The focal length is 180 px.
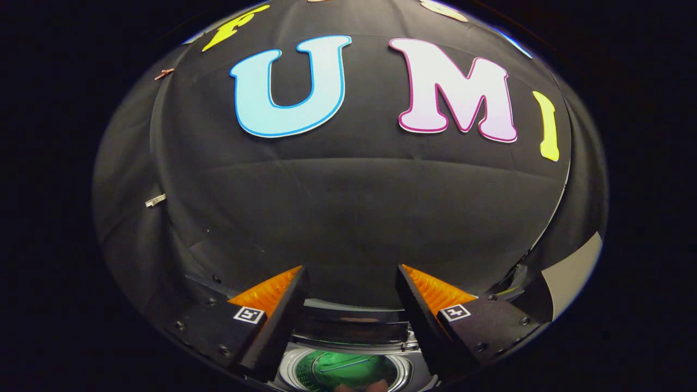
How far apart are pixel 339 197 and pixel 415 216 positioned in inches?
8.14

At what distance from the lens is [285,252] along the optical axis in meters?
0.566

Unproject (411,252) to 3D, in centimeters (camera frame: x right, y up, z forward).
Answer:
(18.2, -17.6, 51.8)

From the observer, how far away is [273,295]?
0.097 meters

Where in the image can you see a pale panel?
[571, 275]

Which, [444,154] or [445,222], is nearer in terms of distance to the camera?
[444,154]

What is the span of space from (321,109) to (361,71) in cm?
13.8

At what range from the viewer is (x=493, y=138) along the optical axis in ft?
1.051

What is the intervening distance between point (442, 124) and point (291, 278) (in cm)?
42.2

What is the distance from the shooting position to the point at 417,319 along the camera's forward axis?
0.083 m

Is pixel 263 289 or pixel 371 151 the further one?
pixel 371 151

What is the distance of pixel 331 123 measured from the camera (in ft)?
1.156

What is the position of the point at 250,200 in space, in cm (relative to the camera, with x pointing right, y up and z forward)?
(-30.8, 1.1, 46.7)

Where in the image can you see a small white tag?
(154, 200)

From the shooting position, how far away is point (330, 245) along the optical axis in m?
0.527

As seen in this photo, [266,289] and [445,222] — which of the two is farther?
[445,222]

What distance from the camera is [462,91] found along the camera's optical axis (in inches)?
10.78

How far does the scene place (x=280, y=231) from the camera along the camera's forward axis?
1.693ft

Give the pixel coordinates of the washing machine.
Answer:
(348,348)

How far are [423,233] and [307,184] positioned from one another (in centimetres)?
35.4
